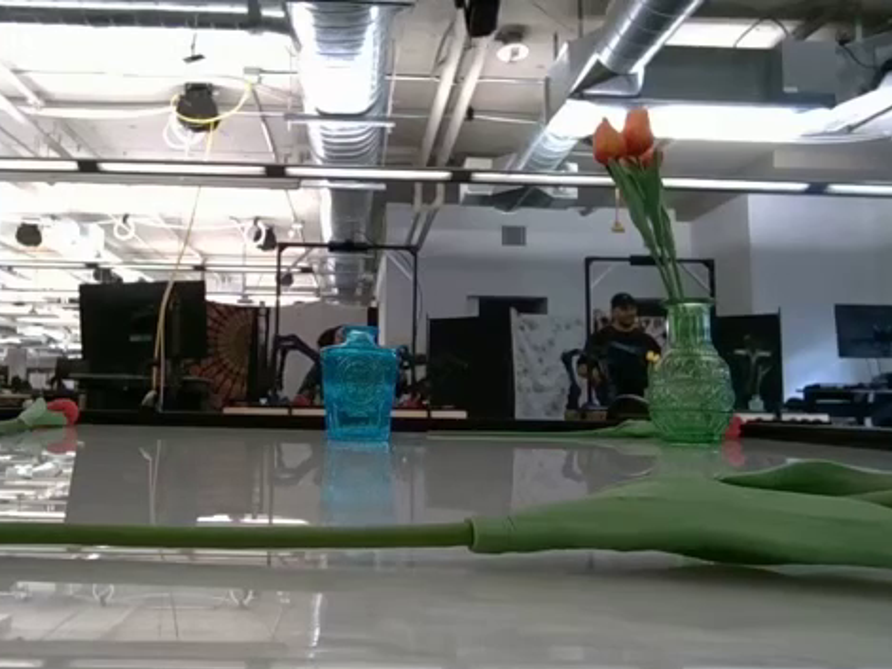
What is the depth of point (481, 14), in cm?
40.9
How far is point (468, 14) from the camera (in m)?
0.408
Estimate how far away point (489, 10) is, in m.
0.406
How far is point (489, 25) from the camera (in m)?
0.417
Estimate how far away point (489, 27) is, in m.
0.419
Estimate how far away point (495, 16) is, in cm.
41.1
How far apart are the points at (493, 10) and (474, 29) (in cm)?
1.8
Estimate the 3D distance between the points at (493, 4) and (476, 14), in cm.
1.2
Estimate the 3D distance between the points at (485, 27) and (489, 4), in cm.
1.7
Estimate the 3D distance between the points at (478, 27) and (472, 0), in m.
0.022
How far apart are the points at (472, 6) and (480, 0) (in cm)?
0.6
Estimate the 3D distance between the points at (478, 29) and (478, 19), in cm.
0.8
